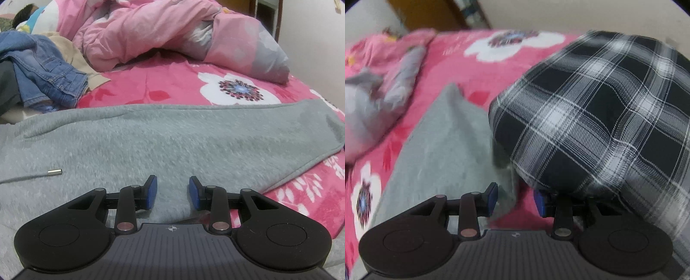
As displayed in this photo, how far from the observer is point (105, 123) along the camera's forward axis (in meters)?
0.234

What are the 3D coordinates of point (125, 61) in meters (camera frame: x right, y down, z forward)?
(-0.167, -0.283, 0.505)

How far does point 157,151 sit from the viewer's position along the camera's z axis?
20.0cm

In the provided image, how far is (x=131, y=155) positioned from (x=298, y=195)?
0.219 m

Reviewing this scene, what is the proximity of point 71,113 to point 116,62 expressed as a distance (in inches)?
13.60

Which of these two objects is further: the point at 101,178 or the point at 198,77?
the point at 198,77

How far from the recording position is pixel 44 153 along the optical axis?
17.4 centimetres

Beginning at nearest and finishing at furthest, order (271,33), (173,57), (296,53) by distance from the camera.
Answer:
(173,57)
(296,53)
(271,33)

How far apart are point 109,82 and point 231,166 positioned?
1.269 feet

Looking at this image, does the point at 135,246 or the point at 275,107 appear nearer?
the point at 135,246

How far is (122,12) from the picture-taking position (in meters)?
0.433

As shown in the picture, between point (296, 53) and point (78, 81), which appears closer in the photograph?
point (78, 81)

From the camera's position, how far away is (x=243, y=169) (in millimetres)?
171

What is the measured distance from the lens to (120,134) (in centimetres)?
21.9

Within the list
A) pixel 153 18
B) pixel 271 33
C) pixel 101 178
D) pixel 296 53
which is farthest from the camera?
pixel 271 33

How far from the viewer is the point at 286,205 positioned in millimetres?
141

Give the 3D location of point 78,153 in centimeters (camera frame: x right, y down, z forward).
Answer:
(-12.5, 1.6, 18.6)

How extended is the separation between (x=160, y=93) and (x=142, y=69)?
0.187m

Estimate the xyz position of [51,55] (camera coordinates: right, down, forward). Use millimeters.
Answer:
(-338, -240, 303)

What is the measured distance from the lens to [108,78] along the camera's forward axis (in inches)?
16.45

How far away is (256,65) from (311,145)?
363 mm

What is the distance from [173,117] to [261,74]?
0.419 m

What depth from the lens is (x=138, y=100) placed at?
12.67 inches
